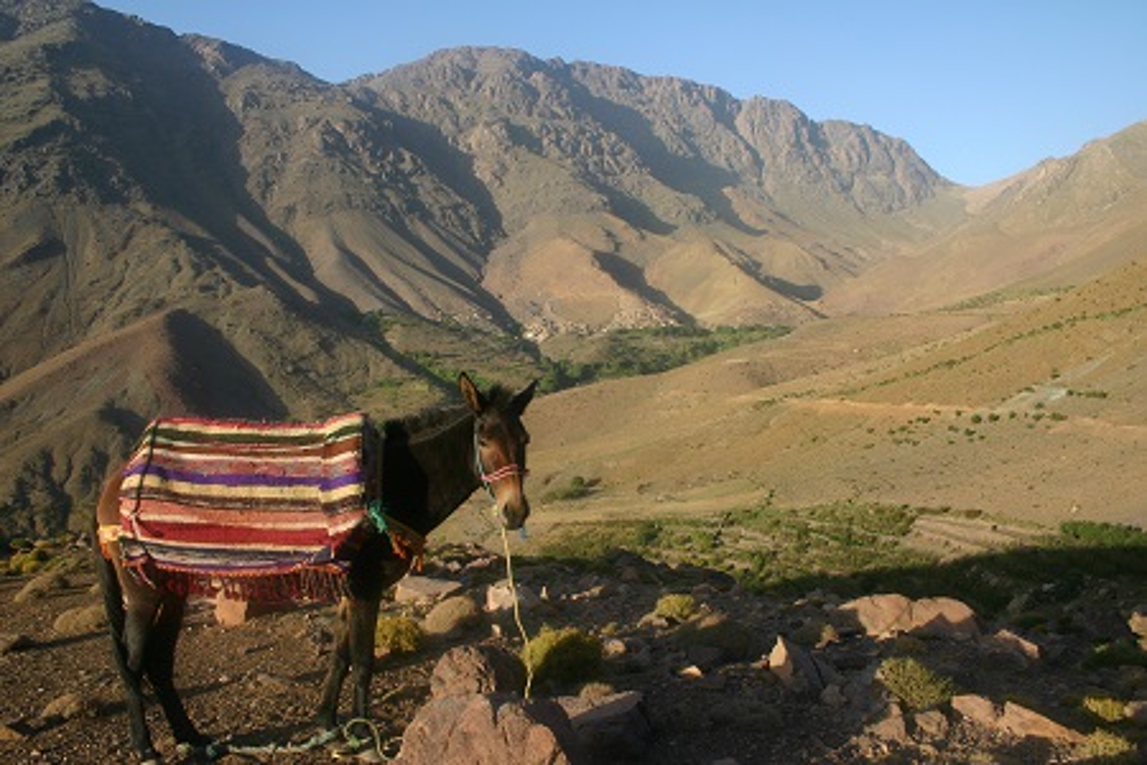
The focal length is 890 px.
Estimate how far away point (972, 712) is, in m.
7.252
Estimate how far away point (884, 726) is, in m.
6.945
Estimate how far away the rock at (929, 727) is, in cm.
699.2
